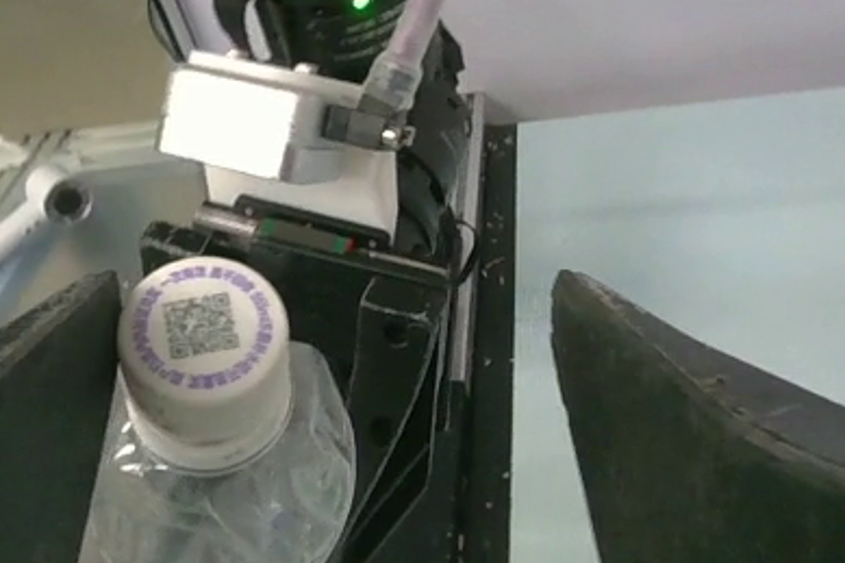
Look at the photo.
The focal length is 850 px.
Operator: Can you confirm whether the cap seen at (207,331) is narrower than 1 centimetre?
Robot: No
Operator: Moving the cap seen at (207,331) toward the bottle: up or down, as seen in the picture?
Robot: Down
